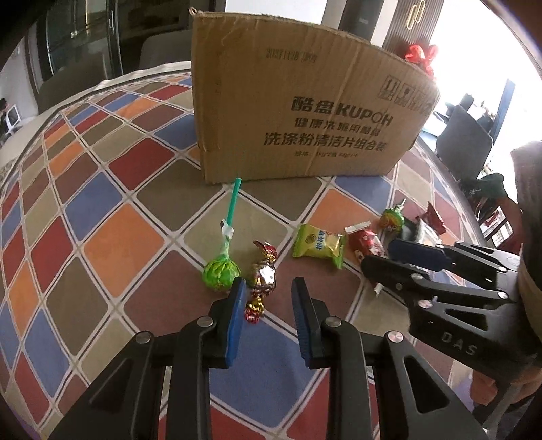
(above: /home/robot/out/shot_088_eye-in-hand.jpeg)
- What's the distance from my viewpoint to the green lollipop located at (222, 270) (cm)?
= 12.8
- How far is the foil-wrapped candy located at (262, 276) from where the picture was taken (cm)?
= 13.3
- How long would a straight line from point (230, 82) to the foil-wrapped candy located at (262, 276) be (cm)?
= 12.6
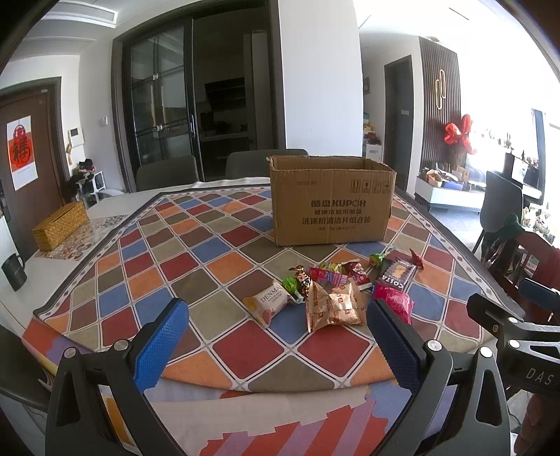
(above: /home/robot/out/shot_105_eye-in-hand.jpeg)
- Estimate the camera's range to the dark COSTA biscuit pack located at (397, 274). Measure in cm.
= 30.2
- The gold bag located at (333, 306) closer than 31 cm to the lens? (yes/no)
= yes
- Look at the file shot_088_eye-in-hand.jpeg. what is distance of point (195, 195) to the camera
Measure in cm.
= 18.3
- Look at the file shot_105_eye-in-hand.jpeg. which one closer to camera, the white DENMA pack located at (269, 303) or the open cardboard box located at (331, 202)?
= white DENMA pack
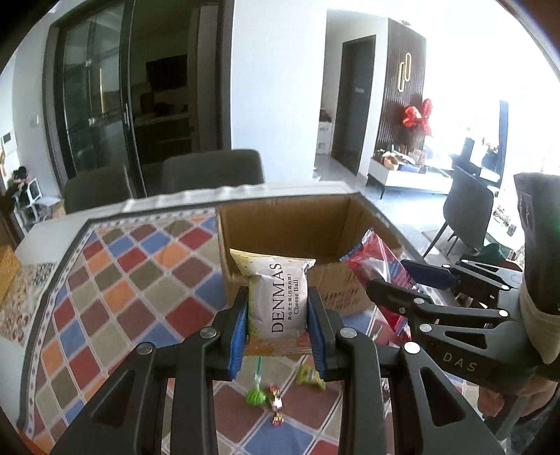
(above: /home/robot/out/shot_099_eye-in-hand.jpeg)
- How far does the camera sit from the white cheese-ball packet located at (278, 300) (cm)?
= 10.1
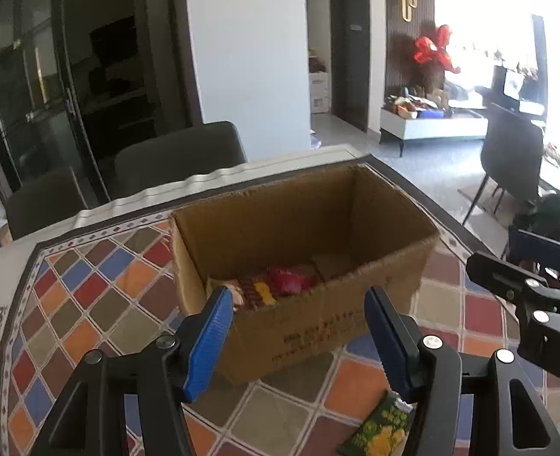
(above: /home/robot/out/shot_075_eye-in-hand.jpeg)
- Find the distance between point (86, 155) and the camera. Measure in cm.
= 121.5
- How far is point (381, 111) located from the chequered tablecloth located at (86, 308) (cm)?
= 261.7
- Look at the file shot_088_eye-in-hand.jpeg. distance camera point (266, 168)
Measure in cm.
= 18.4
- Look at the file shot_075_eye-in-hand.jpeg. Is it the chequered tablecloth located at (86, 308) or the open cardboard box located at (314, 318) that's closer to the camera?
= open cardboard box
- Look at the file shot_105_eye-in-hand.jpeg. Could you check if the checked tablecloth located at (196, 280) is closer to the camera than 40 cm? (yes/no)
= yes
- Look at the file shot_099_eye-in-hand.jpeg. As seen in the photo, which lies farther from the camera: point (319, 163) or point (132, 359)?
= point (319, 163)
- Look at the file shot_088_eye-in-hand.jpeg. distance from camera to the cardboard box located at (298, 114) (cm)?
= 13.6
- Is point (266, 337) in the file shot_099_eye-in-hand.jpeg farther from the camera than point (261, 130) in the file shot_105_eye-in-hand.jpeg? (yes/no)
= no
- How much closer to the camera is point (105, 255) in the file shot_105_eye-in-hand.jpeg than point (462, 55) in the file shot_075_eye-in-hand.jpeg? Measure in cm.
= 157.1
